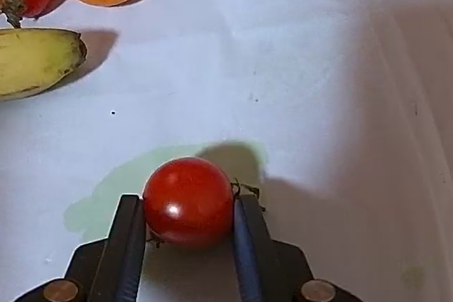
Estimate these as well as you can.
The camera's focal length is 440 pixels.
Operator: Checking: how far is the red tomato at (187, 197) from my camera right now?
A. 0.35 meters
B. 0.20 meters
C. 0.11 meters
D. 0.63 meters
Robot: C
